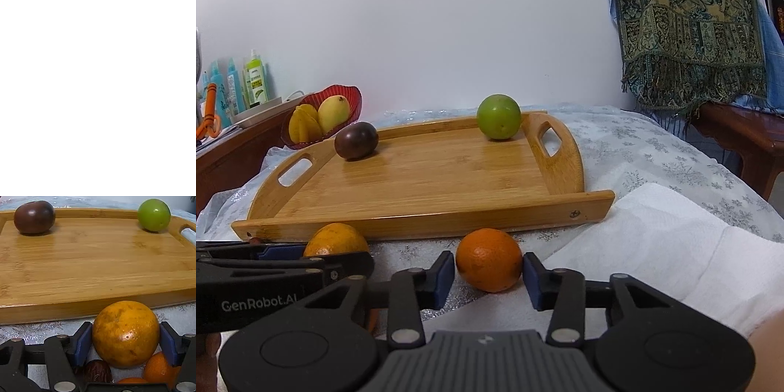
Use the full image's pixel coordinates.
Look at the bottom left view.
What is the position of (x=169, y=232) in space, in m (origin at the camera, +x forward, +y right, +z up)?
(0.360, 0.132, 0.115)

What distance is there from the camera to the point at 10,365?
0.08 m

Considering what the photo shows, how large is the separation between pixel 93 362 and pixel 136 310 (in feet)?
0.16

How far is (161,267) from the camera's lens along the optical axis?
25.9 centimetres

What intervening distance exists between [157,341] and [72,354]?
0.07 m

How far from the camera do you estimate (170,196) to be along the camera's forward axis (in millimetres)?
733

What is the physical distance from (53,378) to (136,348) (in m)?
0.07

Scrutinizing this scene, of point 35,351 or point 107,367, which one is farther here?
point 107,367

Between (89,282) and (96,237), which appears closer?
(89,282)

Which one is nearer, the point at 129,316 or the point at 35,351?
the point at 35,351

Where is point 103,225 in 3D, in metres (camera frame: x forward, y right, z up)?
(0.351, 0.009, 0.120)

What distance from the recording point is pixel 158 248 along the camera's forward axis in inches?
11.81

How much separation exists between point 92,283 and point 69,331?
0.06 m

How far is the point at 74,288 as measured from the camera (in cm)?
21.0

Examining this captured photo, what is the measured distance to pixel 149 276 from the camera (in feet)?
0.79

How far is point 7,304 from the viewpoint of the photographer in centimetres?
15.7

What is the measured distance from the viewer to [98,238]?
12.10 inches

